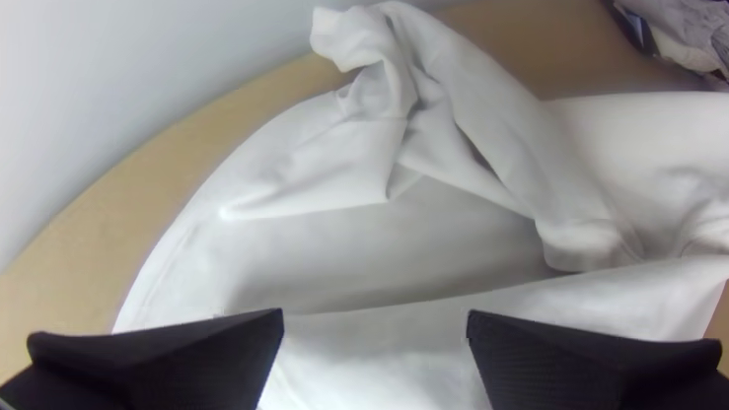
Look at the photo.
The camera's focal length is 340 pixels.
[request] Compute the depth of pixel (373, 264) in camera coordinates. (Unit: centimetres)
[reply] 19.8 cm
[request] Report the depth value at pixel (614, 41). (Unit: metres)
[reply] 0.322 m
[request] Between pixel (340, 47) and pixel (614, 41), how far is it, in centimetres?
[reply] 36.2 cm
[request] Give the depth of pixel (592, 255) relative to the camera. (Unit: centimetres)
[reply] 16.5 cm
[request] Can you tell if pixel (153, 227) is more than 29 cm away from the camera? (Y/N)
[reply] N
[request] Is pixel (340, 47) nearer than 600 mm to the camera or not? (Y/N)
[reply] Y
